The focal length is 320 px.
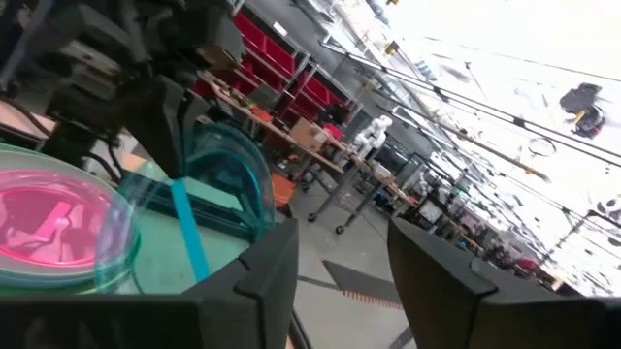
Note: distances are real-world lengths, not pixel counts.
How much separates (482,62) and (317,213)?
303.2cm

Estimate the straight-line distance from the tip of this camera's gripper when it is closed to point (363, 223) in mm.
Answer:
5278

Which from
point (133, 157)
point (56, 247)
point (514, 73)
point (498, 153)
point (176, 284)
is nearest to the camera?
point (56, 247)

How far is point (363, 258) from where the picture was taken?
3932mm

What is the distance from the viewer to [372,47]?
4916 millimetres

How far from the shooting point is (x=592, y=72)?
332.0 centimetres

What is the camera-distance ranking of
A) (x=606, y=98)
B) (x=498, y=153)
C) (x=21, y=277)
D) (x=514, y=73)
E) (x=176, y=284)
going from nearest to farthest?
(x=21, y=277)
(x=176, y=284)
(x=606, y=98)
(x=514, y=73)
(x=498, y=153)

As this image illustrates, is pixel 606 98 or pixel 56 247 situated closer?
pixel 56 247

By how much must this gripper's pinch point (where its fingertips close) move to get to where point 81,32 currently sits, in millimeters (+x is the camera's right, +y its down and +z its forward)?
(-154, -108, 85)

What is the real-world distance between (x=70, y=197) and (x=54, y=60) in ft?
0.779

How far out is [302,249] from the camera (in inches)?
119.70

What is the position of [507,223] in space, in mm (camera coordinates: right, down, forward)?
(3150, 763, 5007)

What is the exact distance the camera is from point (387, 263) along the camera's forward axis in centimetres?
439.7

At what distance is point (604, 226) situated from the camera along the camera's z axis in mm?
3987

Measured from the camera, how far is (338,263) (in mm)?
3293

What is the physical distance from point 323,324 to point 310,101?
10.900 ft

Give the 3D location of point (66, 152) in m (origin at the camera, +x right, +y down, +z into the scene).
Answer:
(-0.355, -0.034, 0.448)

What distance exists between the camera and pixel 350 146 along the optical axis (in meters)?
3.682

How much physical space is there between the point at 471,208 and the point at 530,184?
92.7 cm

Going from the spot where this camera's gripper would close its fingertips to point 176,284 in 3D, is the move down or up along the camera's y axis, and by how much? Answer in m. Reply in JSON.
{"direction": "down", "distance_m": 0.134}

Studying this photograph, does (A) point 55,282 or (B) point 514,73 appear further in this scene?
(B) point 514,73

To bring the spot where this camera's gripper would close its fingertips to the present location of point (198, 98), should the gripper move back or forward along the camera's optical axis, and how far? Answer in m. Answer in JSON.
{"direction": "forward", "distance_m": 0.178}

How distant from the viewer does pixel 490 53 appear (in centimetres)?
402.0

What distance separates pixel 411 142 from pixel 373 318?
3462 mm

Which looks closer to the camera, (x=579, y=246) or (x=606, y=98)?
(x=606, y=98)

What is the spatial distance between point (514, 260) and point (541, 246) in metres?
0.423

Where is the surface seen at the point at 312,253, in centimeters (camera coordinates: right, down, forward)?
(0.7, 76.5, 309.9)
